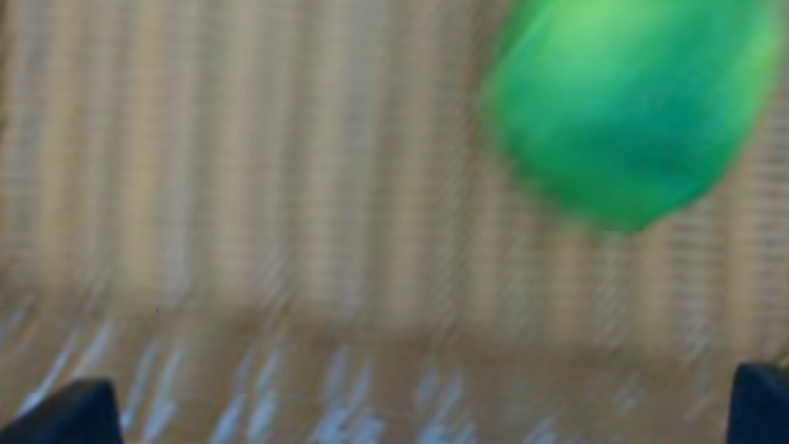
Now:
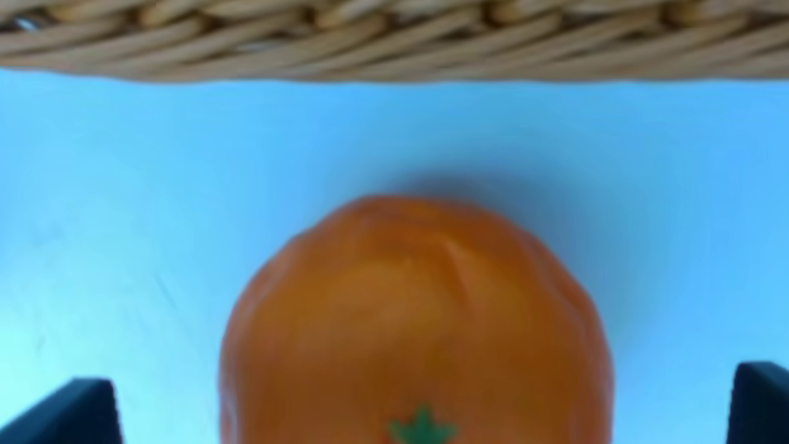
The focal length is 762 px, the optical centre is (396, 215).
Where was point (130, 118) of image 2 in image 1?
out of view
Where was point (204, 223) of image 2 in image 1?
out of view
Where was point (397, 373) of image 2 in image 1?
out of view
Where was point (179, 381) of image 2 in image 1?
out of view
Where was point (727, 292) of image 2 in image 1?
out of view
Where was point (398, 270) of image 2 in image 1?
out of view
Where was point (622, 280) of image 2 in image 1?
out of view
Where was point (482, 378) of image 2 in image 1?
out of view
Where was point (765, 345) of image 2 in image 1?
out of view
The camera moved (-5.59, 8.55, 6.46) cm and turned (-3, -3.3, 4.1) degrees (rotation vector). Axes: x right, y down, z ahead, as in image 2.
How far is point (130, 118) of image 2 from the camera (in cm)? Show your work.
Same point in image 1: out of view, so can't triangulate
Estimated depth ≈ 17.7 cm
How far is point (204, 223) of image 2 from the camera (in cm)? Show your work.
Same point in image 1: out of view, so can't triangulate
Estimated depth ≈ 17.8 cm
